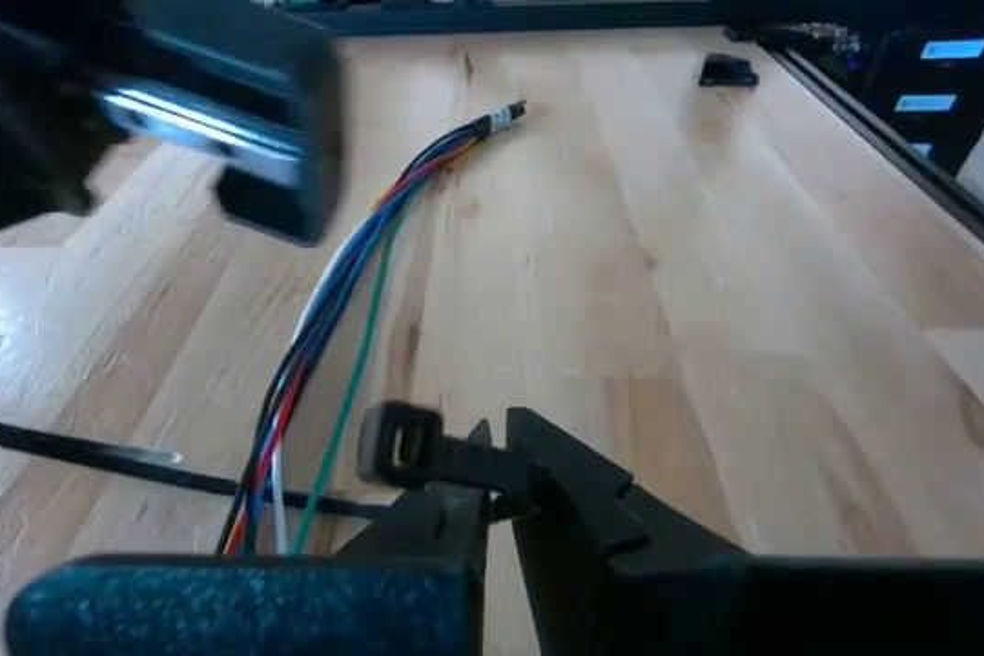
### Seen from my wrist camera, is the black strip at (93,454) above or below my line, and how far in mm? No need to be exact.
42 mm down

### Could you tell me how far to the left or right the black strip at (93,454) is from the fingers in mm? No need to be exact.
118 mm left

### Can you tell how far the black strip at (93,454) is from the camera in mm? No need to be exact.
181 mm

